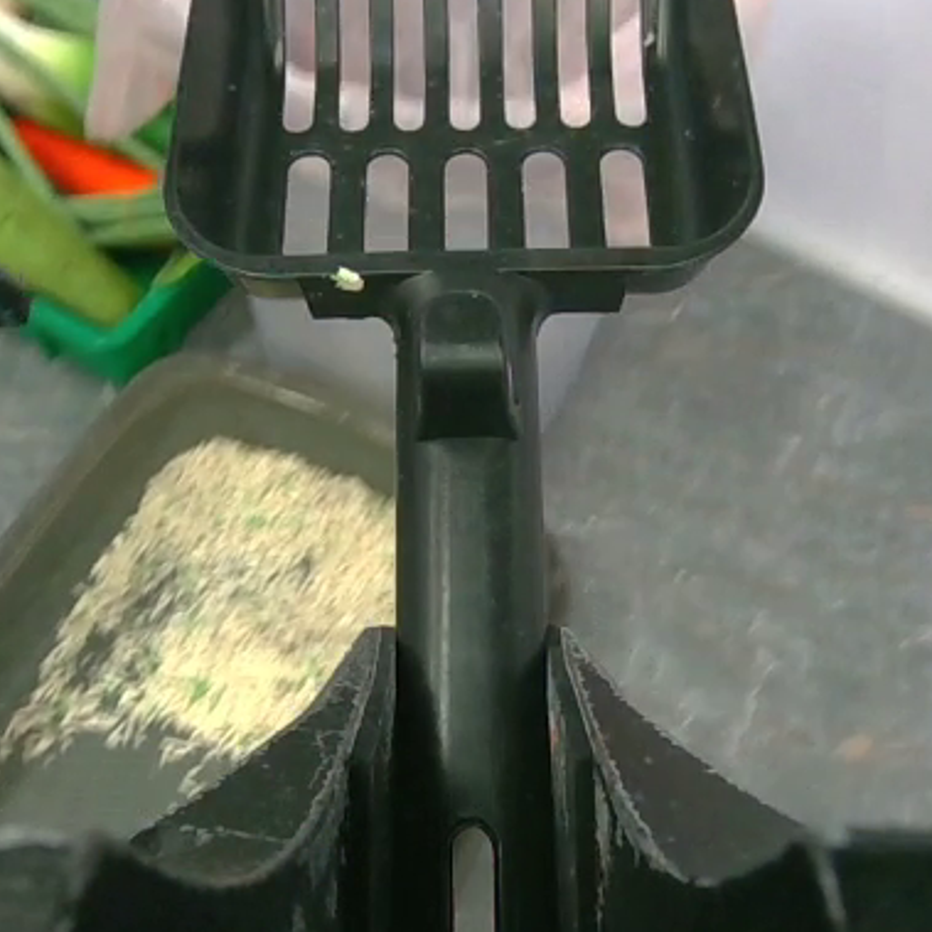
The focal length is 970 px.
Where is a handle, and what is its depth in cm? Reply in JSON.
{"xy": [473, 761], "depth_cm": 12.7}
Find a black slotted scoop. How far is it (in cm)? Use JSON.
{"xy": [347, 65], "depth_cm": 18.7}
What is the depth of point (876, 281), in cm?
70.2
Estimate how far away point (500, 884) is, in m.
0.124
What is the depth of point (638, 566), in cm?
56.4
